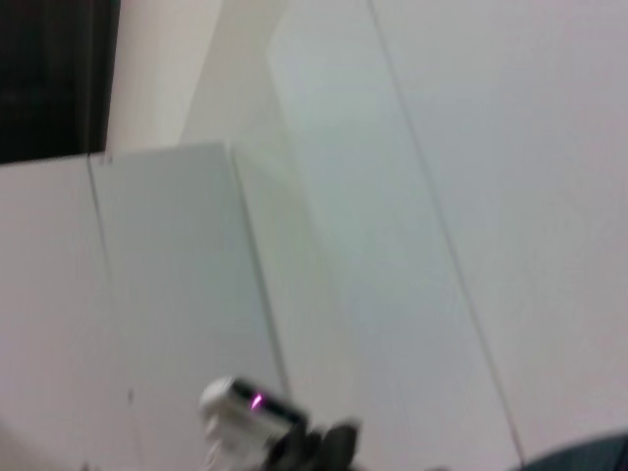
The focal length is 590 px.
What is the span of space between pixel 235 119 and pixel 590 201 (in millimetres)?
879

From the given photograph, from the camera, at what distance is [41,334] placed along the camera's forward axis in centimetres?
121.1

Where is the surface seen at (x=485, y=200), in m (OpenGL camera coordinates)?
(0.194, 0.043, -0.704)

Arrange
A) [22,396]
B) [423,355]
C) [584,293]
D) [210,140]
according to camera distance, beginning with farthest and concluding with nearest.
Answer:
[210,140] → [22,396] → [423,355] → [584,293]

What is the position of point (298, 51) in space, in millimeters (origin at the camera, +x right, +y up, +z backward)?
(-37, 312, -1002)

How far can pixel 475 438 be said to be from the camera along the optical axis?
798 mm

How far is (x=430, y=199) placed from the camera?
0.787 meters

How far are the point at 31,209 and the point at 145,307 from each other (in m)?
0.316

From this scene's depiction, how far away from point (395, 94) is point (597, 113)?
298mm

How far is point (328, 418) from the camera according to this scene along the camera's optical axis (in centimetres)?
116.3

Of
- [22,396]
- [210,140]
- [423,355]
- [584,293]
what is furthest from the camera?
[210,140]

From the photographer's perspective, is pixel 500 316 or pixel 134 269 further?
pixel 134 269

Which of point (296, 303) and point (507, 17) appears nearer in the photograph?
point (507, 17)

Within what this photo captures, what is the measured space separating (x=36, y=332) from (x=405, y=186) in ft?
2.730

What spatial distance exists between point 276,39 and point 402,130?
15.05 inches

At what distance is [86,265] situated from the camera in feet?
4.168

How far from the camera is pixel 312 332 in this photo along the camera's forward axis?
3.814 ft

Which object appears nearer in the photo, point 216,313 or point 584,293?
point 584,293

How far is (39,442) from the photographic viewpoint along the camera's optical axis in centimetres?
116.1

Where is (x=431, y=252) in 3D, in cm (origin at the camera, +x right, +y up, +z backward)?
(15.0, -2.1, -80.7)

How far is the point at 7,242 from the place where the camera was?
4.061 feet

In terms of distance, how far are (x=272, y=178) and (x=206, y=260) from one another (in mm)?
279

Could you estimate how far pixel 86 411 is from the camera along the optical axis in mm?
1197
